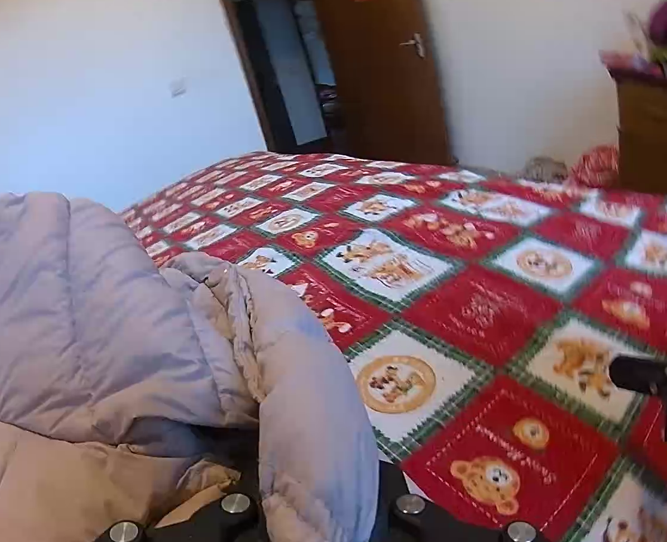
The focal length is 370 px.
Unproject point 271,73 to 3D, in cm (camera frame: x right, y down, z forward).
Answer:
(-66.1, -229.0, 373.8)

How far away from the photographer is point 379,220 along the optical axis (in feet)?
1.57

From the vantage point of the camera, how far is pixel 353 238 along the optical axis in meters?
0.45

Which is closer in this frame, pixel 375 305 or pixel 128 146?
pixel 375 305

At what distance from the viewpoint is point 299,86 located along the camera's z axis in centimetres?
401.3

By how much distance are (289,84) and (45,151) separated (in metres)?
3.04

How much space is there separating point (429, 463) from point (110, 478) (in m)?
0.17

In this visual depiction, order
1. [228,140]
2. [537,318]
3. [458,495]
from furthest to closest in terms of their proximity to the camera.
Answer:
[228,140], [537,318], [458,495]

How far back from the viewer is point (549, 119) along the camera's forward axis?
1.61 m

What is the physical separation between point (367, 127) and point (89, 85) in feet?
6.41

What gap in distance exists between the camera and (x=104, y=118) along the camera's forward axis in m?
1.67

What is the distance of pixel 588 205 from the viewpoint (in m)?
0.41

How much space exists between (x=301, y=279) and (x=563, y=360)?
0.27 m

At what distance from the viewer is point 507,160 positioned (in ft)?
6.42

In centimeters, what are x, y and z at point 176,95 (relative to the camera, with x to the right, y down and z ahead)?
(-90.9, -109.1, 189.3)

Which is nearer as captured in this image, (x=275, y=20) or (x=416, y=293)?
(x=416, y=293)

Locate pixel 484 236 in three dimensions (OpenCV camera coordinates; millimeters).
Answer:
(166, -43, 385)

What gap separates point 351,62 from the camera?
241.3 cm

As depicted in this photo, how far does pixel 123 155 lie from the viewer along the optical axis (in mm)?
1809

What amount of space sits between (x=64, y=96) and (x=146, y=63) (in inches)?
19.98

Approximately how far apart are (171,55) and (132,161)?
0.70m

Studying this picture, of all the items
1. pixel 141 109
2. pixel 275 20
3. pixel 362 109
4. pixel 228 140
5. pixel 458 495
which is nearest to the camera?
pixel 458 495

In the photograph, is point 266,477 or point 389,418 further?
point 389,418
